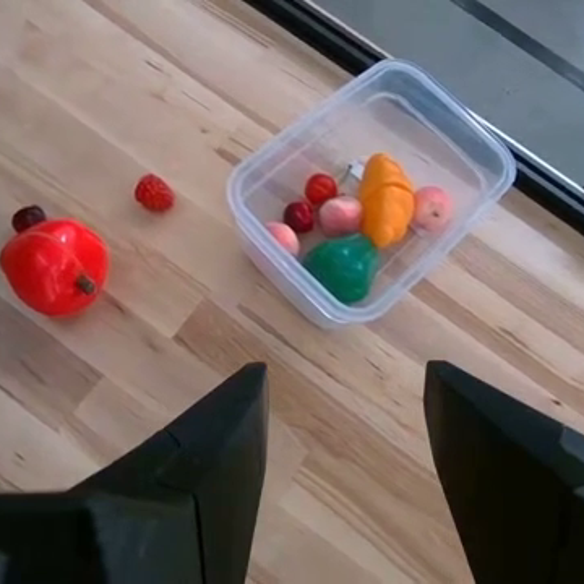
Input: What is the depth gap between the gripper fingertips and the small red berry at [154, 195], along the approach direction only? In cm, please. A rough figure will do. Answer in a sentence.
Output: Only counting the approach direction, the small red berry at [154, 195] is forward of the fingertip plane by 27 centimetres.
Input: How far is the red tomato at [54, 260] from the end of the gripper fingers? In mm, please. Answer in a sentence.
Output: Measured from the fingertips, the red tomato at [54, 260] is 254 millimetres away.
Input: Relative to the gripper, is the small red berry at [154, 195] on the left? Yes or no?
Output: yes
